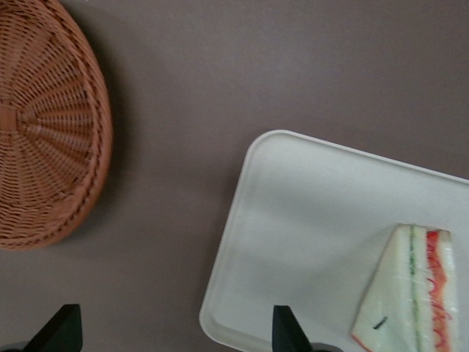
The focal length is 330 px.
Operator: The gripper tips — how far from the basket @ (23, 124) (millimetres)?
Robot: 318 millimetres
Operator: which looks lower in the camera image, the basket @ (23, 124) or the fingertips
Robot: the fingertips
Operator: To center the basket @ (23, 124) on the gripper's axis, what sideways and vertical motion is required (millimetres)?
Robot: 193 millimetres to the left / 108 millimetres up
